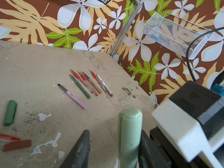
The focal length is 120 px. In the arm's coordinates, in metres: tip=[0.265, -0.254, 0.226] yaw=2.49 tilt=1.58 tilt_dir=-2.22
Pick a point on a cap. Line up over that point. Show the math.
Cap: at (129, 126)
Spot straight below the gripper: (113, 136)
Error right in the image ≈ -0.002 m
Error up in the image ≈ -0.010 m, after correcting for the viewing angle (in raw pixels, the point is above the landing spot)
Image right, in the arm's axes = (cos(yaw), sin(yaw)) = (cos(2.49), sin(2.49)) = (-0.795, 0.606)
Image up, in the arm's axes = (-sin(yaw), cos(yaw)) = (-0.606, -0.795)
Move = error right × image right + error up × image up = -0.002 × (-0.795, 0.606) + (-0.010) × (-0.606, -0.795) = (0.008, 0.007) m
New position = tip + move = (0.265, -0.254) + (0.008, 0.007) = (0.273, -0.247) m
Length of the move = √(0.008² + 0.007²) = 0.011 m
Lined up to begin with (within 0.02 m)? 0.011 < 0.02, so yes
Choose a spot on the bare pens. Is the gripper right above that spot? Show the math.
Bare pens: at (87, 82)
Spot straight below the gripper: (113, 136)
Error right in the image ≈ -0.015 m
Error up in the image ≈ 0.342 m
Image right, in the arm's axes = (cos(yaw), sin(yaw)) = (cos(2.49), sin(2.49)) = (-0.795, 0.606)
Image up, in the arm's axes = (-sin(yaw), cos(yaw)) = (-0.606, -0.795)
Move = error right × image right + error up × image up = -0.015 × (-0.795, 0.606) + 0.342 × (-0.606, -0.795) = (-0.195, -0.281) m
New position = tip + move = (0.265, -0.254) + (-0.195, -0.281) = (0.070, -0.535) m
Length of the move = √((-0.195)² + (-0.281)²) = 0.342 m
Lined up (within 0.02 m)? 0.342 ≥ 0.02, so no
